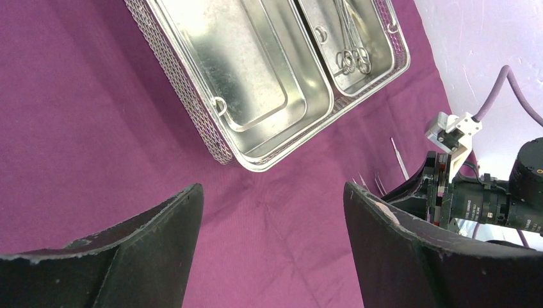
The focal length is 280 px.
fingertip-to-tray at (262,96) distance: 21.1 centimetres
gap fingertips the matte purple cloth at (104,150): 18.2 centimetres
